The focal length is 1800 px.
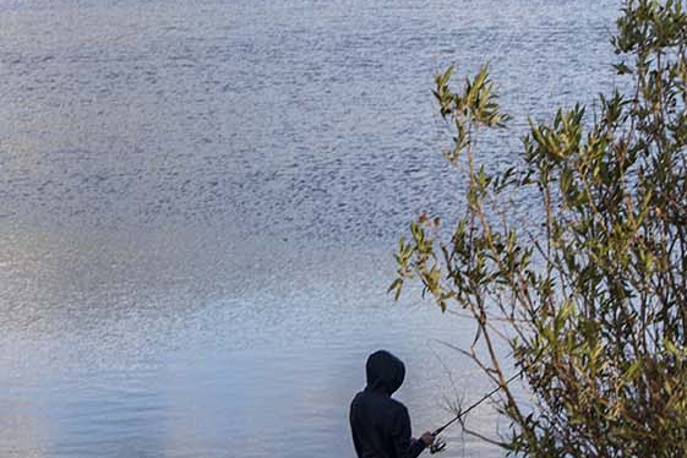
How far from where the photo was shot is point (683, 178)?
331 inches

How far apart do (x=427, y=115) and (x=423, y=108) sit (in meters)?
1.26

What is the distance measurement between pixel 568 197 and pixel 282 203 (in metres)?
20.2

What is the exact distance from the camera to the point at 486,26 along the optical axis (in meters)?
60.0

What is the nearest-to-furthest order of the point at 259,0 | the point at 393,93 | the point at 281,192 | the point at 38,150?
1. the point at 281,192
2. the point at 38,150
3. the point at 393,93
4. the point at 259,0

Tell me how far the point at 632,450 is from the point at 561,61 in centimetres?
4093

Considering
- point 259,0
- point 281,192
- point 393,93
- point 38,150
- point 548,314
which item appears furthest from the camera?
point 259,0

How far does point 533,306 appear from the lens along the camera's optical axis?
29.2 feet

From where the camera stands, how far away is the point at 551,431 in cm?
860

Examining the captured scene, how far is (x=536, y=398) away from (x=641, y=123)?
76.2 inches

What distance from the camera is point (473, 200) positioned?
8693mm

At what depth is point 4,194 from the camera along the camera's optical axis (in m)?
30.1

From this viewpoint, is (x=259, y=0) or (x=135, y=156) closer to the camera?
(x=135, y=156)

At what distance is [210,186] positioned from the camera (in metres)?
30.7

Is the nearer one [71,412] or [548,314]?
[548,314]

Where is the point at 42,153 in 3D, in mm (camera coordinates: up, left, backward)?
(1460, 5846, -34855)

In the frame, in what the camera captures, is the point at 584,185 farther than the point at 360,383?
No

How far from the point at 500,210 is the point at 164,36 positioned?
5009cm

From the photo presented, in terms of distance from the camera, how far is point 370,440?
439 inches

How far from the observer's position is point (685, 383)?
7.74 meters

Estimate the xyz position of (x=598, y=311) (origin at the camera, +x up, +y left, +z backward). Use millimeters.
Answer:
(-394, -1216, -8682)

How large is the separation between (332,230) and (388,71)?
21971 mm

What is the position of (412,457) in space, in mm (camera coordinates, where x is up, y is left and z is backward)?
(-1407, -422, -11210)
